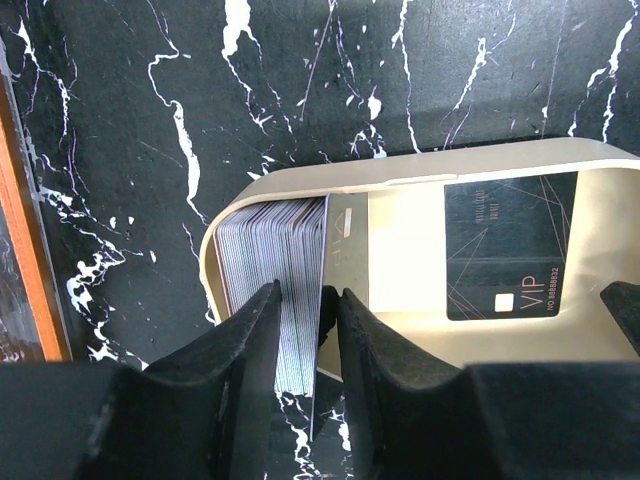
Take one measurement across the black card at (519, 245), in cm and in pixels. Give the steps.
Physical size ≈ 5.4 cm
Endpoints: (446, 247), (567, 245)
Size in pixels = √((567 − 446)² + (247 − 245)²) = 121 px
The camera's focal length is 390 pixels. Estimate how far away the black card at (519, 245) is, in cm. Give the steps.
Depth = focal length × physical size ÷ size in pixels = 390 × 5.4 ÷ 121 = 17.4 cm
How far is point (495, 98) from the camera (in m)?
0.159
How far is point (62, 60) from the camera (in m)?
0.180
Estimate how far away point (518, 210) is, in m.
0.176
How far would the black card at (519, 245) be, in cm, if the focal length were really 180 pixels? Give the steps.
Depth = focal length × physical size ÷ size in pixels = 180 × 5.4 ÷ 121 = 8.0 cm
